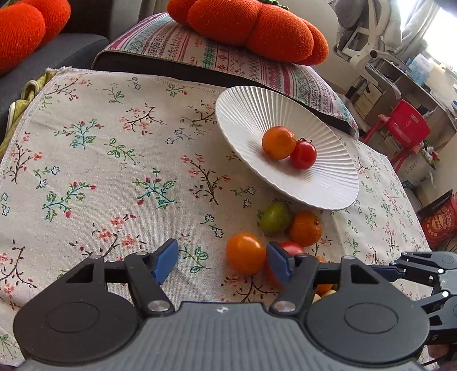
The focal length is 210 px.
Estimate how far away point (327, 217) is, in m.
0.240
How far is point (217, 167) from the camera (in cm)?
22.9
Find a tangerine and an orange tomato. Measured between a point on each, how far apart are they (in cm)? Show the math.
Tangerine: at (278, 141), depth ≈ 23.6 cm
Orange tomato: at (245, 252), depth ≈ 15.9 cm
Difference across the image ≈ 11.7 cm
Depth difference = 23.6 − 15.9 = 7.7 cm
Total distance = √(difference across the image² + depth difference²) = √(11.7² + 7.7²) = 14.0 cm
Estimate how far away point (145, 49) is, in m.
0.270
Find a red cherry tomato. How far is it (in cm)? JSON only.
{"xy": [303, 156], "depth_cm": 25.2}
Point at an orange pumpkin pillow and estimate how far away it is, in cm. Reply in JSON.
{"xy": [265, 27], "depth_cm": 26.7}
